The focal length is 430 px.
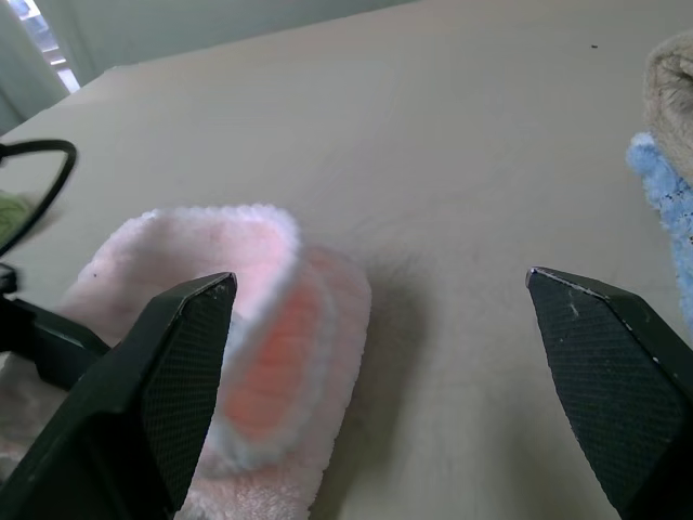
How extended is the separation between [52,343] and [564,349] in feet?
0.563

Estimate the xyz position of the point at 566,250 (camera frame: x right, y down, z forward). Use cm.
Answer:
(11.1, -0.4, 21.1)

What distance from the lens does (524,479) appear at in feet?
0.454

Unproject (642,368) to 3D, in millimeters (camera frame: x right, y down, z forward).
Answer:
(45, 16, 64)

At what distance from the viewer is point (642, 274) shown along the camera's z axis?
7.43 inches

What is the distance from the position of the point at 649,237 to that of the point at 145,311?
223mm

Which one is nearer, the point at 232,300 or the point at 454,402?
the point at 232,300

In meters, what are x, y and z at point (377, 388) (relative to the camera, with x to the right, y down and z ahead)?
(0.014, 0.054, 0.177)

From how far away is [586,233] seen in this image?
0.710 feet

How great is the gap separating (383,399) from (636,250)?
5.45 inches

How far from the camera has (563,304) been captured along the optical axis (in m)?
0.087

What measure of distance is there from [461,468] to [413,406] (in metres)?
0.029

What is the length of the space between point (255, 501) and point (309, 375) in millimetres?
45

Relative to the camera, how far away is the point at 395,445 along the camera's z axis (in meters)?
0.158

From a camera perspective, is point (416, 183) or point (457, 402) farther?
point (416, 183)

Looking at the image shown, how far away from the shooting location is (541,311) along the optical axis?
0.096 metres

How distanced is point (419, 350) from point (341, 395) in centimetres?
4.1

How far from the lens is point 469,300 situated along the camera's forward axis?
0.658ft

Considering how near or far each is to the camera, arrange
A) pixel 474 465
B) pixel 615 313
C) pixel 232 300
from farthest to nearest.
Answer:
pixel 474 465 > pixel 232 300 > pixel 615 313

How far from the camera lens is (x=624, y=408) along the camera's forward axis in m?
0.068

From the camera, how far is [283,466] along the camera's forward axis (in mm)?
145

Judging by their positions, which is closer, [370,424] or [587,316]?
[587,316]

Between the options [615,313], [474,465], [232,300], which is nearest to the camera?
[615,313]
